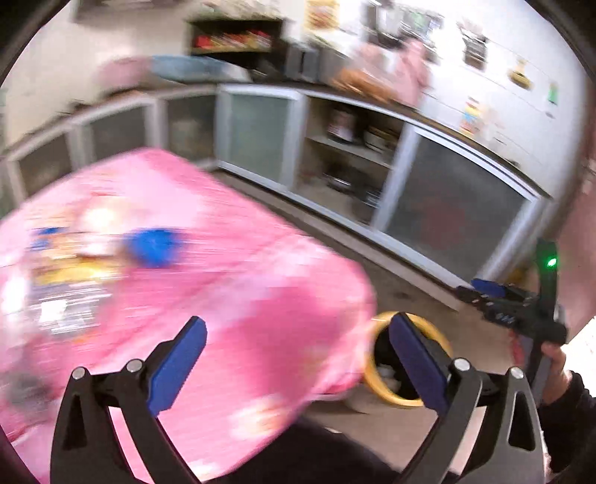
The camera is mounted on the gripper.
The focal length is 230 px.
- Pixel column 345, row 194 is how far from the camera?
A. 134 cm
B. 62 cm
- A. 134 cm
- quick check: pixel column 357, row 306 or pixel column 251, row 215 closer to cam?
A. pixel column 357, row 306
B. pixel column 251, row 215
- A. pixel column 357, row 306
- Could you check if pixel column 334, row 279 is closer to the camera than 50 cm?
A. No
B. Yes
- B. Yes
